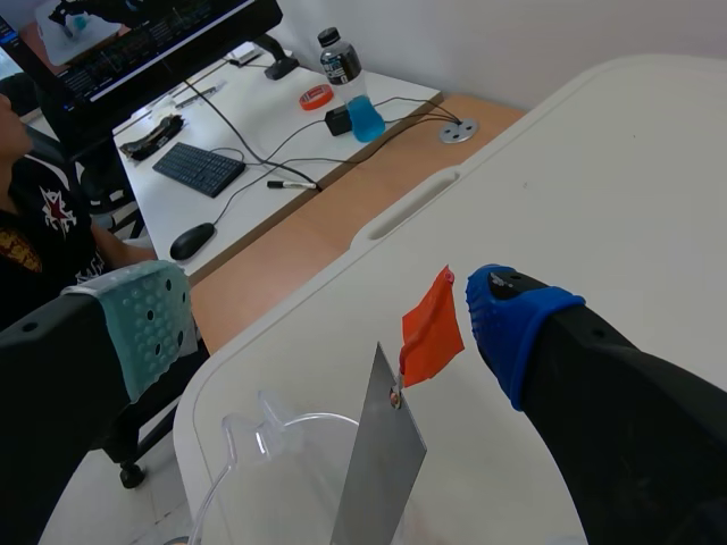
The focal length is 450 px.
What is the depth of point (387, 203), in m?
0.764
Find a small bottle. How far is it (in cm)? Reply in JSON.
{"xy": [339, 59], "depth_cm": 79.2}
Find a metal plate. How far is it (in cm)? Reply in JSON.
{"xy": [452, 133], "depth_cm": 82.4}
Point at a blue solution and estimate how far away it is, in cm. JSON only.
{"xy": [367, 122], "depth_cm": 89.5}
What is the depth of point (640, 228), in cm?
29.6
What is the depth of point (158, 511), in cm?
136.4
